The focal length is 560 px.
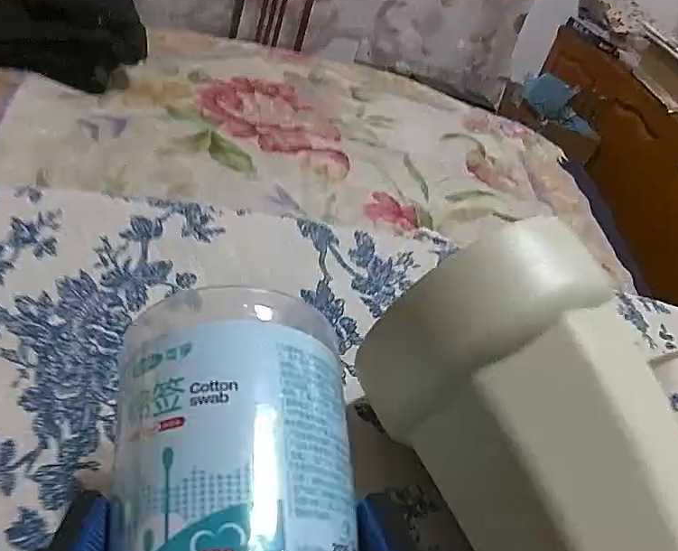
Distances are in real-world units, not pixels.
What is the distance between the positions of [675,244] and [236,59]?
50.17 inches

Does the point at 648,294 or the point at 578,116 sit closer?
the point at 648,294

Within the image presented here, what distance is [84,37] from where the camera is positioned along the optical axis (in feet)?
2.589

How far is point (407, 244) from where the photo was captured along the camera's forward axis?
10.94 inches

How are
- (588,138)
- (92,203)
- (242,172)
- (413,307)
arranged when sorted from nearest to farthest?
(413,307) < (92,203) < (242,172) < (588,138)

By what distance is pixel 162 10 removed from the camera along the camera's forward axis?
1.640 meters

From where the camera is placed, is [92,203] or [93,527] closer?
[93,527]

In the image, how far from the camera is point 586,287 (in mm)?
141

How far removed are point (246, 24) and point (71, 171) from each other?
1.308 meters

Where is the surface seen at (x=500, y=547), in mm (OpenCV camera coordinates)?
(46, 70, 132)

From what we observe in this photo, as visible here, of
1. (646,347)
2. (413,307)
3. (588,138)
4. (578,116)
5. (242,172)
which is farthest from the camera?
(578,116)

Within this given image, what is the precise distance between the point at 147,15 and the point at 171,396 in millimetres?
1874

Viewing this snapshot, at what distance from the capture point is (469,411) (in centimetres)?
13.7

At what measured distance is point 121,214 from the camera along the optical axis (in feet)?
0.738

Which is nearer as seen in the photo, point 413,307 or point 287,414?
point 287,414

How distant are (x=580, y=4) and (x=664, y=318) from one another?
6.670 feet

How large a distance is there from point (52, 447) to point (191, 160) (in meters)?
0.669

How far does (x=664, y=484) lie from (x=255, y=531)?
102mm

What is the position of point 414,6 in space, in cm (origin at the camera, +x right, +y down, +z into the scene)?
(30.0, -95.2, 179.5)

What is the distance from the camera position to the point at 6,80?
28.40 inches

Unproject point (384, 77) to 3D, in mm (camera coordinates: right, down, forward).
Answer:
(122, -478, 1281)

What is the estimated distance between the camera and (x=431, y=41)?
6.186 ft

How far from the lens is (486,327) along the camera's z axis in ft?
0.449
